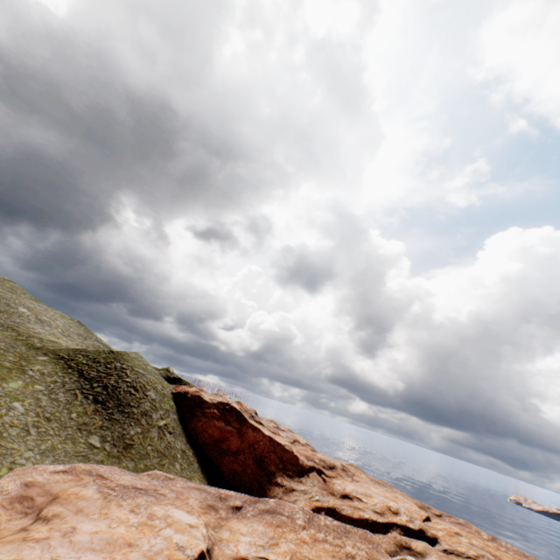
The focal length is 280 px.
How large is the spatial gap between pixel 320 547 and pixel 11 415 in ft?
97.2

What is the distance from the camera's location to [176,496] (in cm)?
2430

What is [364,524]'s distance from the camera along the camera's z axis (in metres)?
36.4

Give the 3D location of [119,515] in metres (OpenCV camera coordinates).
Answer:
(-11.09, 16.29, 19.34)

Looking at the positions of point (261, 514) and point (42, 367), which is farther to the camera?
point (42, 367)

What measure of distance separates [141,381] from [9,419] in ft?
50.9

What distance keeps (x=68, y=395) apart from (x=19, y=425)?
7428mm

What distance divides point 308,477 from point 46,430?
36.8 meters

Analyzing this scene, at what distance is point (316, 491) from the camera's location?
1644 inches

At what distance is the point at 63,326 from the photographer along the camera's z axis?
62094mm

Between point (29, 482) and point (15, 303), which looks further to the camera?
point (15, 303)

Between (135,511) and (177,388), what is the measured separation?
2955 cm

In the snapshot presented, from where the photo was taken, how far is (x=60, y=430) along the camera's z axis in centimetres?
2680

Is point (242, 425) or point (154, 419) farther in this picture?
point (242, 425)

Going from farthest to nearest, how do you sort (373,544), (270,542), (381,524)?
1. (381,524)
2. (373,544)
3. (270,542)

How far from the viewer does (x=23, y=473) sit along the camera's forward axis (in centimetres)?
1941

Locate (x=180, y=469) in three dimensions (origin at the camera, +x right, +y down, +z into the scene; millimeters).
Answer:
(-11527, 21988, 32500)

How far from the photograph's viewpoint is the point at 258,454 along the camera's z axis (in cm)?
4172

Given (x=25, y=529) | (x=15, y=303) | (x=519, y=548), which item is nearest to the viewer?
(x=25, y=529)

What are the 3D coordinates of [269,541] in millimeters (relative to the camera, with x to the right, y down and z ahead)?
(-850, 22067, 23656)

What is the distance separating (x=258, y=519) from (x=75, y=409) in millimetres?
22180

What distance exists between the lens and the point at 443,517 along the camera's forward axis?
54.2 m

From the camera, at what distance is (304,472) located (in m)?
45.4
